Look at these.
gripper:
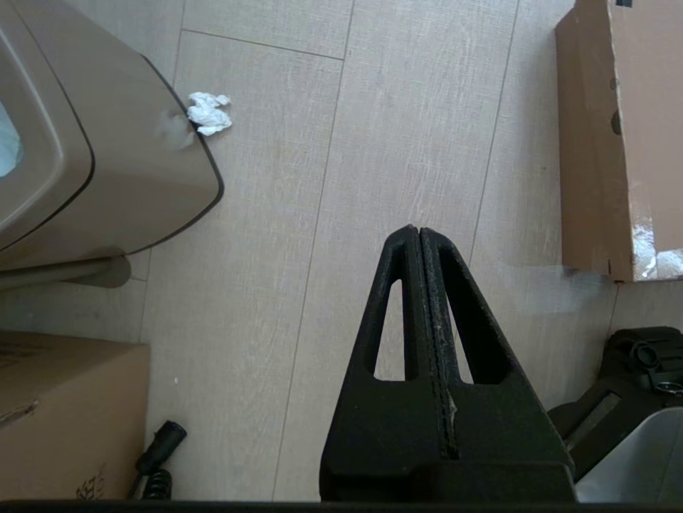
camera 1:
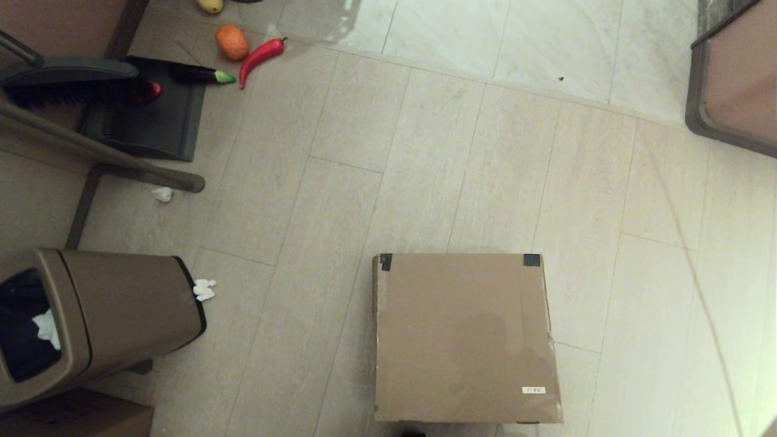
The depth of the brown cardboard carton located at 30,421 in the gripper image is 43.9 centimetres.
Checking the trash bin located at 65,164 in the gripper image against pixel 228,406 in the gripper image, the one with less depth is the trash bin located at 65,164 in the gripper image.
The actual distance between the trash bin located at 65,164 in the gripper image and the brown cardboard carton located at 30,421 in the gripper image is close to 26.1 centimetres.
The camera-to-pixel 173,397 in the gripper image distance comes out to 64.4 centimetres.
